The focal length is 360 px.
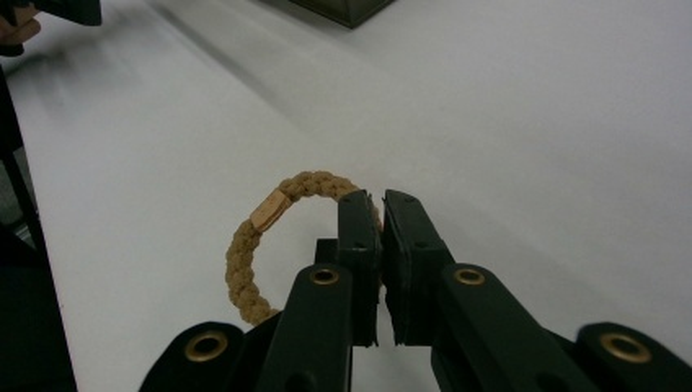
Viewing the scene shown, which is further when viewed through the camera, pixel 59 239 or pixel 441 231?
pixel 59 239

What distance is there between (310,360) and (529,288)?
110 mm

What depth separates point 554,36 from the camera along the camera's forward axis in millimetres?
205

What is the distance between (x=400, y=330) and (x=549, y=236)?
0.094m

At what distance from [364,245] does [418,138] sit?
0.119 m

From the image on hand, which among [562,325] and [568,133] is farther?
[568,133]

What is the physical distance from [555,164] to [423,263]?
4.64 inches

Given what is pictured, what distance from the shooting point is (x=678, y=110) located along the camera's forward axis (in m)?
0.160

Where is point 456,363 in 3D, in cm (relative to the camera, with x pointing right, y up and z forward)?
(2.0, -3.0, 6.4)

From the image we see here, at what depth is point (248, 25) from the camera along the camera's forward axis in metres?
0.293

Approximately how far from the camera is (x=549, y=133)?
16.8 centimetres

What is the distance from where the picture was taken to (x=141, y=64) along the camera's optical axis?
29.7cm

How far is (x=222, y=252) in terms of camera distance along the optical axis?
0.561 feet

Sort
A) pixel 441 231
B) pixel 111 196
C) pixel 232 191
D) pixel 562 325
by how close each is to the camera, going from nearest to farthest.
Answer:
pixel 562 325
pixel 441 231
pixel 232 191
pixel 111 196

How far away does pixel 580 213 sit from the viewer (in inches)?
5.64

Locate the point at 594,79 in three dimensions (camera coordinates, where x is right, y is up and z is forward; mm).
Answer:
(128, 60, 181)

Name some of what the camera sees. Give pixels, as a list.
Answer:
- braided tan rope ring (260, 245)

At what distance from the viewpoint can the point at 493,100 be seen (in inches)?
7.38
